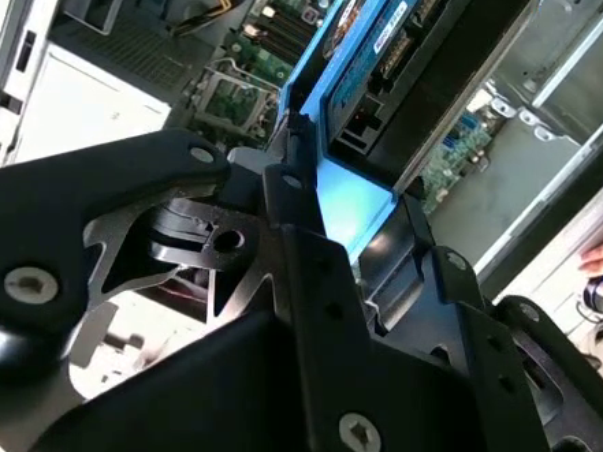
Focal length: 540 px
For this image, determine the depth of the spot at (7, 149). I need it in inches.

Maybe 13.8 inches.

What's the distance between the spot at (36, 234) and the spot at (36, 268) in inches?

Close to 0.2 inches.

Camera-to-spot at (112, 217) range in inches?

The spot at (112, 217) sits about 3.4 inches away.

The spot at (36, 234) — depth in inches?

Maybe 2.9 inches.

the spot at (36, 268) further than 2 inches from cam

yes

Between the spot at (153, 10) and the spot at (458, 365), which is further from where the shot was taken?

The spot at (153, 10), it's more distant.

